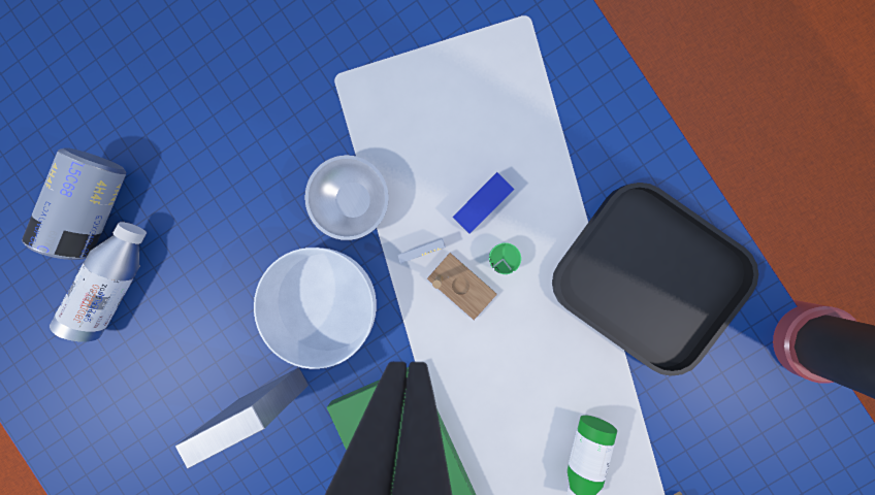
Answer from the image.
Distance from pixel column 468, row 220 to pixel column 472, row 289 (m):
0.08
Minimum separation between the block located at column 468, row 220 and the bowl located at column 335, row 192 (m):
0.08
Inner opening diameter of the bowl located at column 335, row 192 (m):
0.09
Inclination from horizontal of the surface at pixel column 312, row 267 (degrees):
0
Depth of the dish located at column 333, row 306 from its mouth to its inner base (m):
0.04
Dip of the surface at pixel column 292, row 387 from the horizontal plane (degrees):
90
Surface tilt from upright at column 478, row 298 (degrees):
90
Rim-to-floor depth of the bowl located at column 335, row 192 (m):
0.03
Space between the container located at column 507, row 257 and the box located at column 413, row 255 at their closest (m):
0.05
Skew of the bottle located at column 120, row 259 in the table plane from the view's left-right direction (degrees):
59
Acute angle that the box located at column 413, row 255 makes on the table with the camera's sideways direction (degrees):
20
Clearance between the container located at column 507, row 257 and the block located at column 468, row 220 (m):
0.03
